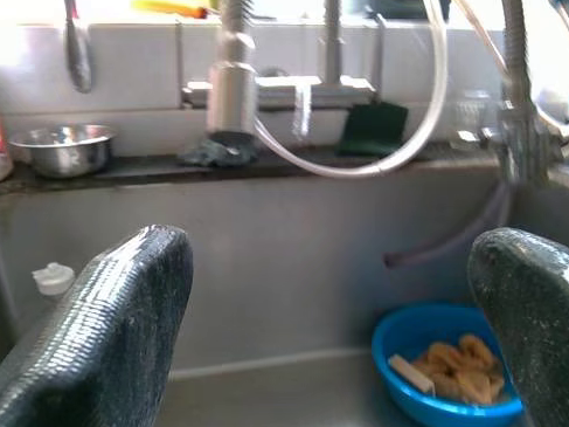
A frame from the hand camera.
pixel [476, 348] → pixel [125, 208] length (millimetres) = 387
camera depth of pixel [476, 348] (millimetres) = 492
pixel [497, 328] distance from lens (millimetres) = 89
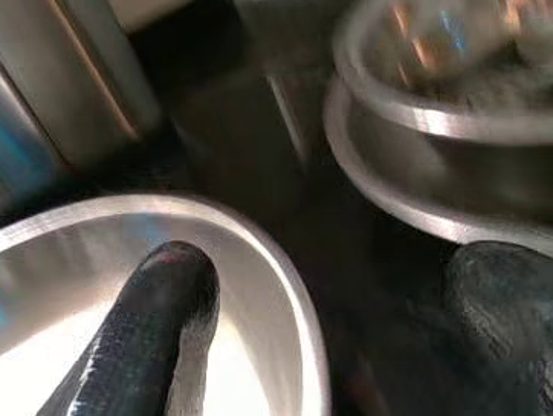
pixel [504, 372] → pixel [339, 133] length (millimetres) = 114
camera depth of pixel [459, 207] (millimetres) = 157
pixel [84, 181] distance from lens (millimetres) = 299
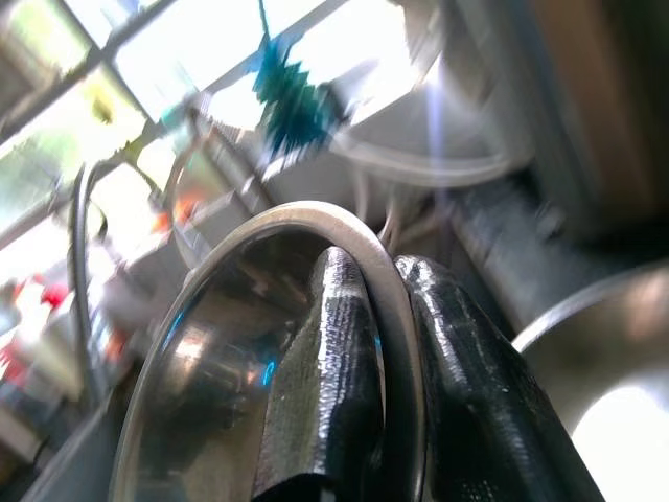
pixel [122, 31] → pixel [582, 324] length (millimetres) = 562
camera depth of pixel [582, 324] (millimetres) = 193
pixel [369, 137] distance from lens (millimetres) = 493
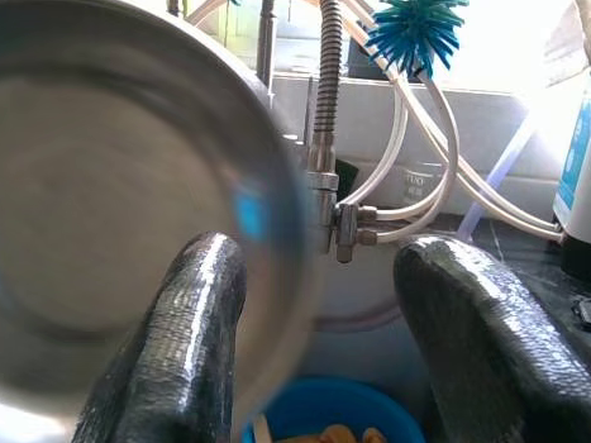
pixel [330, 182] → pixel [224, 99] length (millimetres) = 143
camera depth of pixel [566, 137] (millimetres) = 455
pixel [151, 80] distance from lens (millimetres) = 192
